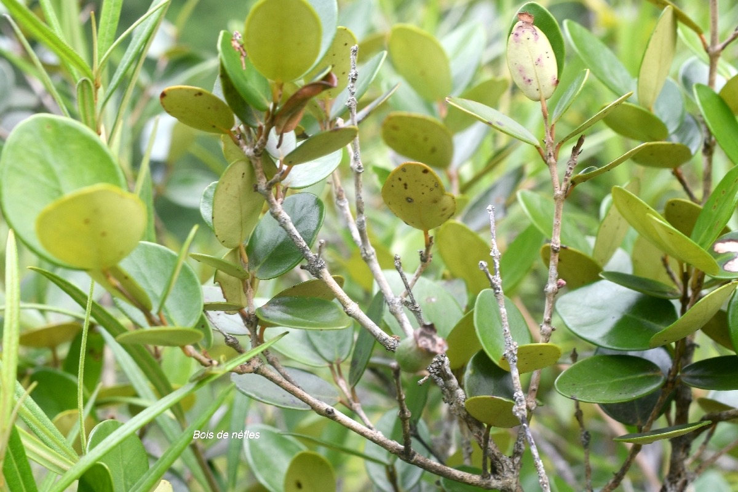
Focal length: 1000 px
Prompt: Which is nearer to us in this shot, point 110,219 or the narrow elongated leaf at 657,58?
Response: In the comparison between point 110,219 and the narrow elongated leaf at 657,58, the closer to the camera is point 110,219.

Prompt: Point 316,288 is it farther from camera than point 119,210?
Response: yes

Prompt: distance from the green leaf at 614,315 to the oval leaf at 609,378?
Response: The straight-line distance between the green leaf at 614,315 and the oval leaf at 609,378 is 2 centimeters.

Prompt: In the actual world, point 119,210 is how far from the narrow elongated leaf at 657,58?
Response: Measured point to point, point 119,210 and the narrow elongated leaf at 657,58 are 18 centimeters apart.

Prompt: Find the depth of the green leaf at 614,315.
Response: The distance between the camera and the green leaf at 614,315 comes out to 29 centimeters.

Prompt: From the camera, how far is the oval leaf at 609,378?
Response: Along the camera's viewing axis, the oval leaf at 609,378 is 29 centimeters out.

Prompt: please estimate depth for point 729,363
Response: From the look of it, point 729,363 is 28 centimeters from the camera.

